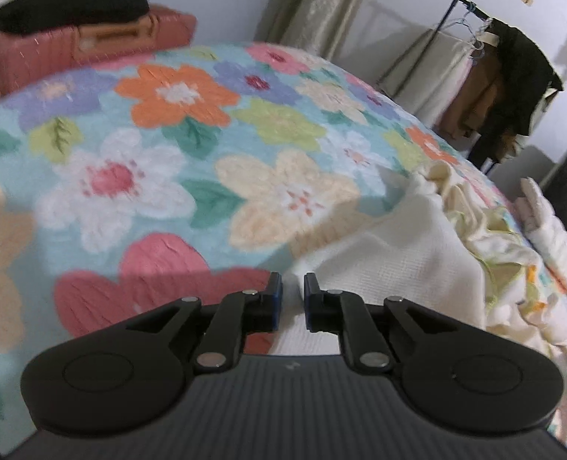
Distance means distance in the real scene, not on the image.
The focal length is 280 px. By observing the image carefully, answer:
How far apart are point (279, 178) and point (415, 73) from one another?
3.342 ft

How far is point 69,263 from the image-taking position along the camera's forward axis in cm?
15.6

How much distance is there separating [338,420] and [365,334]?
0.03 m

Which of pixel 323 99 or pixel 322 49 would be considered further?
pixel 322 49

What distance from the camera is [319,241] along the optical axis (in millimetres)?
263

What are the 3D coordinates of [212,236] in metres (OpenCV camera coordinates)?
(-0.058, 0.006, 0.221)

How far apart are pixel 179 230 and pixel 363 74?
134.4 centimetres

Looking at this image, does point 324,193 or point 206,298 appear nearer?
point 206,298

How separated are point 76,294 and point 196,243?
103 millimetres

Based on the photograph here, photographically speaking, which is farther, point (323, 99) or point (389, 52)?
point (389, 52)

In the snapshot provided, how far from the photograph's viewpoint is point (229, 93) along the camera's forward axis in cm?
39.9

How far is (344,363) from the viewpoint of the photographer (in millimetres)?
62

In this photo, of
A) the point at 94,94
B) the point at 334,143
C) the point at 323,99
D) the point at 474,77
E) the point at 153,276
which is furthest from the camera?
the point at 474,77

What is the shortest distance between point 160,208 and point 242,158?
4.64 inches

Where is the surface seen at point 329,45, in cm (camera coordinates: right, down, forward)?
(18.7, -77.5, 96.0)

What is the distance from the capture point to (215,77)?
1.385ft

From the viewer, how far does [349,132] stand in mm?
473

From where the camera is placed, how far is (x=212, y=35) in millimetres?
799

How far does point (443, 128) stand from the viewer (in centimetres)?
90.7

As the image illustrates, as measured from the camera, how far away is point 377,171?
0.41 m

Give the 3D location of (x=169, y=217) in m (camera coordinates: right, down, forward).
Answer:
(-0.094, -0.010, 0.214)

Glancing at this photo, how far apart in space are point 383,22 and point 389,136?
0.94 metres

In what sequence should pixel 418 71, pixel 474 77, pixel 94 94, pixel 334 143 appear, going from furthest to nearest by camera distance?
pixel 418 71 → pixel 474 77 → pixel 334 143 → pixel 94 94
